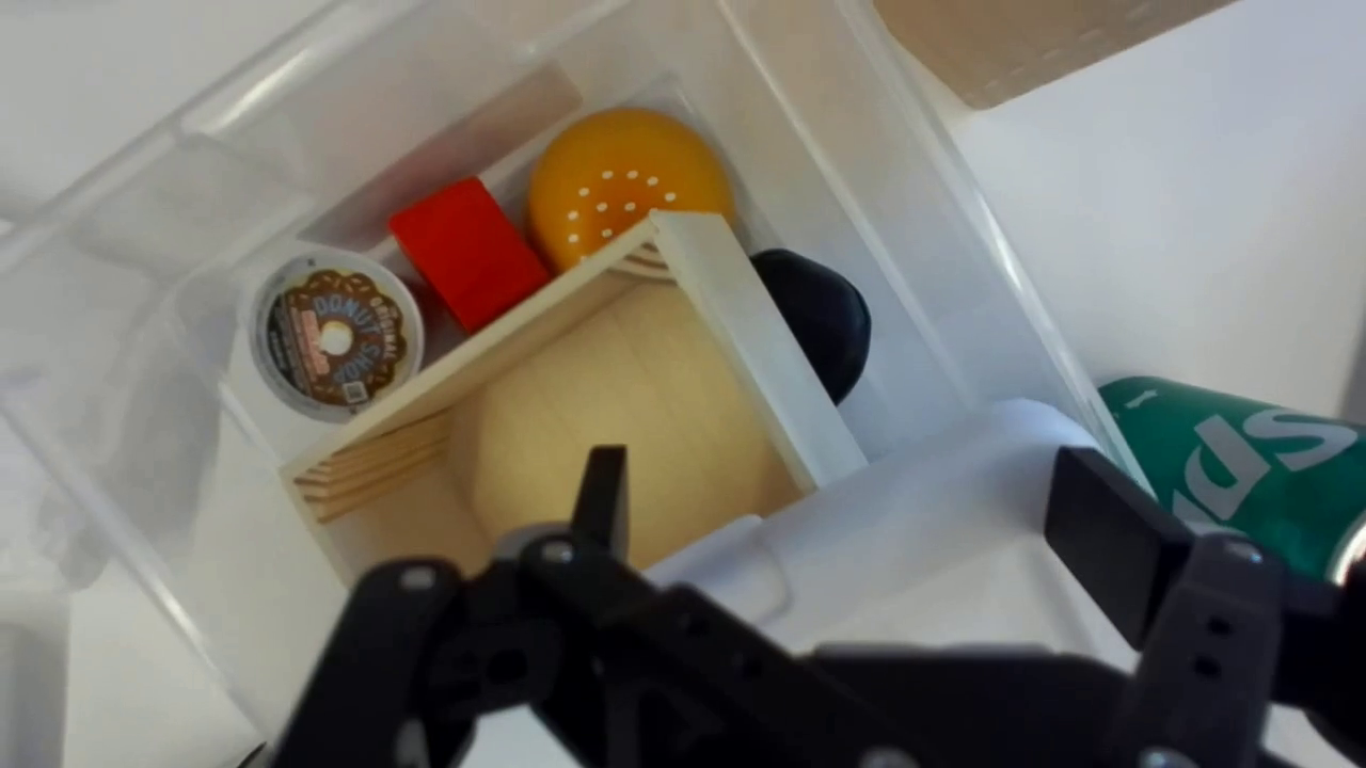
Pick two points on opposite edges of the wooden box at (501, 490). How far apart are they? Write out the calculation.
Physical size ≈ 13.3 cm
Edges: (347, 581), (785, 324)
Size in pixels = √((785 - 347)² + (581 - 324)²) = 508 px
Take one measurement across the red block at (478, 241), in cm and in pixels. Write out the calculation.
Physical size ≈ 3.0 cm
Edges: (428, 280), (508, 220)
Size in pixels = √((508 - 428)² + (280 - 220)²) = 100 px
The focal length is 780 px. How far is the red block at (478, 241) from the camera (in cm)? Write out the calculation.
Depth = focal length × physical size / size in pixels = 780 × 3.0 / 100 = 23.4 cm
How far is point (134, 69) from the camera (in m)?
0.26
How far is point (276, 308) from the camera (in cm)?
22.2
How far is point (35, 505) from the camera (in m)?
0.24
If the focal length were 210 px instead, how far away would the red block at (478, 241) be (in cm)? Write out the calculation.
Depth = focal length × physical size / size in pixels = 210 × 3.0 / 100 = 6.3 cm
